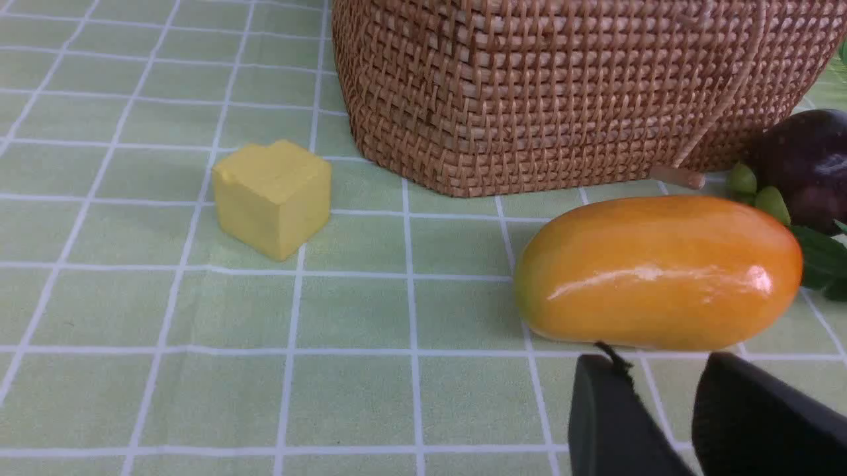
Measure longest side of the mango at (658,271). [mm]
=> 106 mm
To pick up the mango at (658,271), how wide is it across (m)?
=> 0.061 m
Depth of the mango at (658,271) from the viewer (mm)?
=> 211 mm
